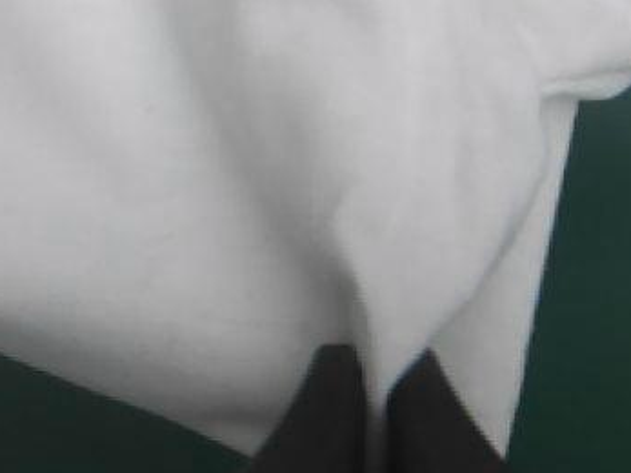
sensor-to-fabric near (188, 73) distance	0.150 m
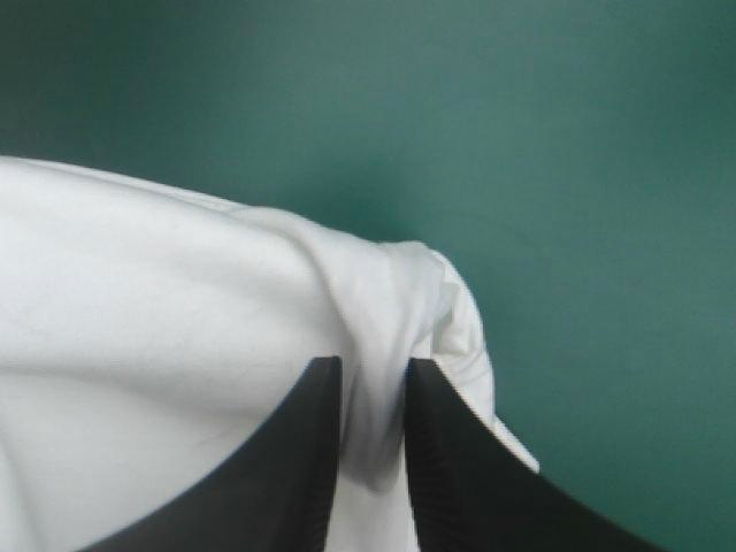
sensor-to-T-shirt near (174, 312) distance	0.144 m
